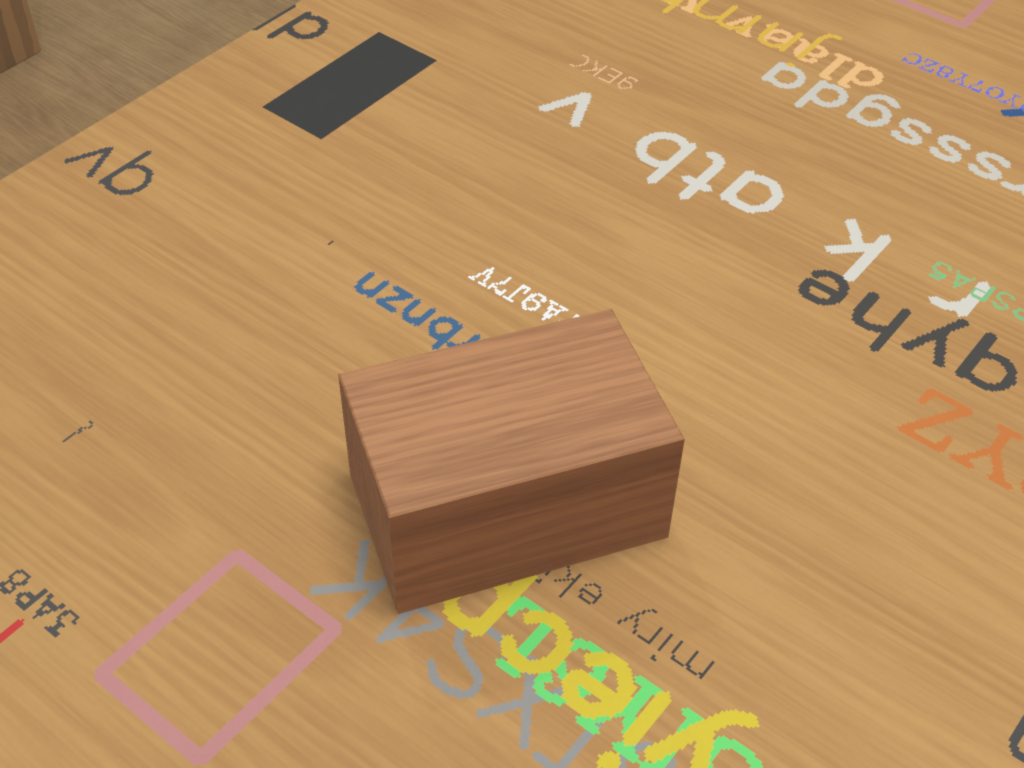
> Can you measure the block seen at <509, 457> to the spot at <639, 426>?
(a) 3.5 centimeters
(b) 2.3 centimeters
b
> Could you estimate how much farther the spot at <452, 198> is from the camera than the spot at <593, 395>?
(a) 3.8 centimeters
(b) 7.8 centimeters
b
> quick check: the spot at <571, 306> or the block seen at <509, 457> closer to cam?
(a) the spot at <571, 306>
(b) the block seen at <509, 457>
b
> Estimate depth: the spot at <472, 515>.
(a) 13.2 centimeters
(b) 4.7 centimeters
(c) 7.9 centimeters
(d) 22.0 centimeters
d
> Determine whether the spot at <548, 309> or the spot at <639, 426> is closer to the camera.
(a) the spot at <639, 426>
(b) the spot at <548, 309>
a
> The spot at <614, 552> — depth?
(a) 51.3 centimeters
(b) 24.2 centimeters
b
